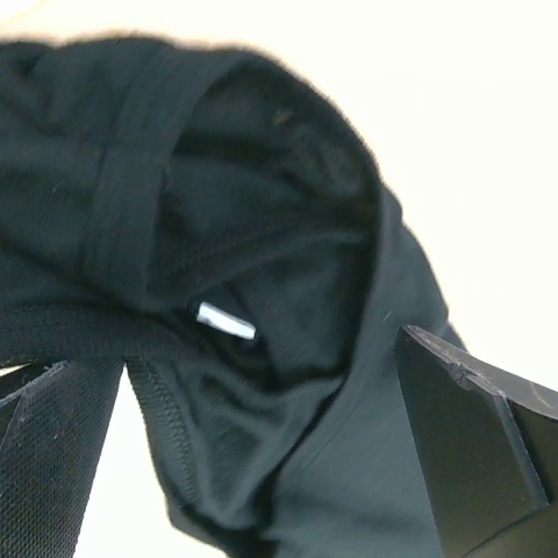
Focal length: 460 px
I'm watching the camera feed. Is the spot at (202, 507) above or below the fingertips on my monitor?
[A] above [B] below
B

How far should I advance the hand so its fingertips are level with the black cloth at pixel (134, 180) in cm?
1.1 cm

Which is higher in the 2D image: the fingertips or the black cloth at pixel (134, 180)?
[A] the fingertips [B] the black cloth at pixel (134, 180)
B

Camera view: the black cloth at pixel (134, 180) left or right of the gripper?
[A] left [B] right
A

